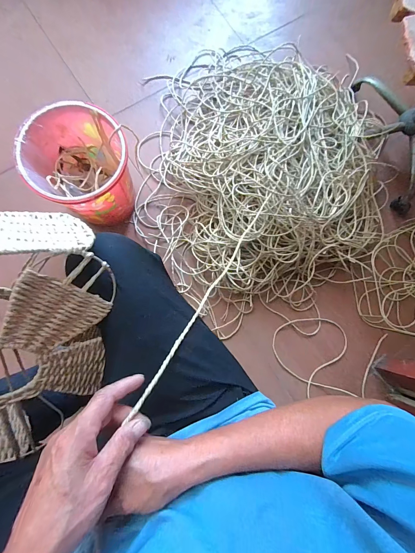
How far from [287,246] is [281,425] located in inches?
21.74

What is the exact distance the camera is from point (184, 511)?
0.897ft

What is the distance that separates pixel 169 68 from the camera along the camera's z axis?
92.7cm

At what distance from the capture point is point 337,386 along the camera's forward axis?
2.676 feet

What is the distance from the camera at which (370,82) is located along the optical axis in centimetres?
89.2

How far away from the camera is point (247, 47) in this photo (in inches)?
37.55

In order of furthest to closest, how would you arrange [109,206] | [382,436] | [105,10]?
[105,10] → [109,206] → [382,436]

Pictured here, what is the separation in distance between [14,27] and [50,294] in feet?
3.854

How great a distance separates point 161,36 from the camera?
0.942 m

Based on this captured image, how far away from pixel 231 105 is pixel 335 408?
90.7 centimetres

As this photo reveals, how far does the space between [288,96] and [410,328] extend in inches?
33.15

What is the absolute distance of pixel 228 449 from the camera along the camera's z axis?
298mm

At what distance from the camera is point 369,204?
2.708 ft

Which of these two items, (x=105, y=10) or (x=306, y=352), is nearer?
(x=306, y=352)

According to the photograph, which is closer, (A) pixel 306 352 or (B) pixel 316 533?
(B) pixel 316 533

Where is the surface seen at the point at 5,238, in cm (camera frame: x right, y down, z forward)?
(-21.1, -4.0, 27.7)

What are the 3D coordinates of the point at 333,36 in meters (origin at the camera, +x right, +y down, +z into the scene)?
(0.471, -0.896, 0.989)

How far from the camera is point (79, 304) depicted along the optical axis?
0.334 meters

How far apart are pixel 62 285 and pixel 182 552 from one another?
0.290 meters

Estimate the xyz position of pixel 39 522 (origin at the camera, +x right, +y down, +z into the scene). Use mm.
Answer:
(-137, 202, 217)

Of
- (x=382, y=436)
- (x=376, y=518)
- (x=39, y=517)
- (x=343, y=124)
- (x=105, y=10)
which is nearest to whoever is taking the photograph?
(x=376, y=518)

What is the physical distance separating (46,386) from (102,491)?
17.4 cm

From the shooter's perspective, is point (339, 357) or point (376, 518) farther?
point (339, 357)
